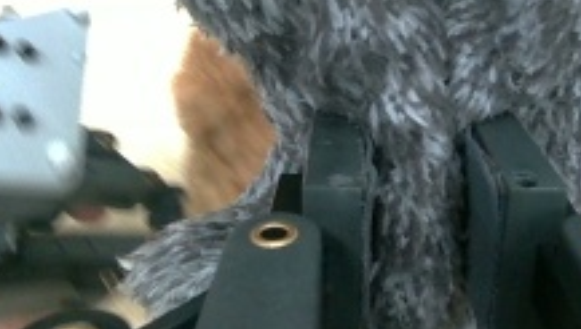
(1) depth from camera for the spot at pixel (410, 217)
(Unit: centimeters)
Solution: Depth: 8.8cm.
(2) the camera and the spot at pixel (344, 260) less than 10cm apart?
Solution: Yes
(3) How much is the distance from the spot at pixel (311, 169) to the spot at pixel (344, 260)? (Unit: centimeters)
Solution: About 1.3cm apart.
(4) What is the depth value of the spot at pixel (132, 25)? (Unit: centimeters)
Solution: 31.1cm from the camera.
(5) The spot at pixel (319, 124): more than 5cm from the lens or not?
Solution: Yes
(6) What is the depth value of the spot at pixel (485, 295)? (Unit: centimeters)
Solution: Somewhere near 8.2cm.
